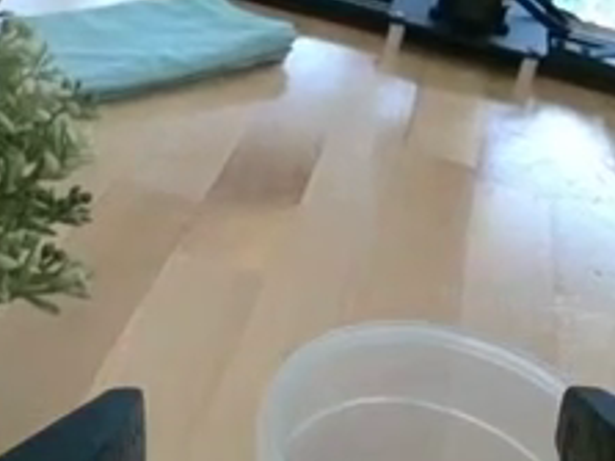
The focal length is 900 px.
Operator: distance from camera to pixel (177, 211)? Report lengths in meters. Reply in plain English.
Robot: The camera sees pixel (177, 211) at a depth of 0.46m.
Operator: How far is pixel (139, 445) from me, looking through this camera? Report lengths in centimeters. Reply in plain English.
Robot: Looking through the camera, pixel (139, 445) is about 9cm away.
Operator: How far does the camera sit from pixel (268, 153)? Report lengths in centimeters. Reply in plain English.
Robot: Pixel (268, 153) sits 53cm from the camera.
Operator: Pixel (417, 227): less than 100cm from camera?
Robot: yes
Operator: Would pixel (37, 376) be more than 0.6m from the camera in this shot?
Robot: no
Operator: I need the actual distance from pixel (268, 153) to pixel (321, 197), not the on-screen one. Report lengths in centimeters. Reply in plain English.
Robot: The 3D distance between pixel (268, 153) and pixel (321, 197) comes to 5cm.
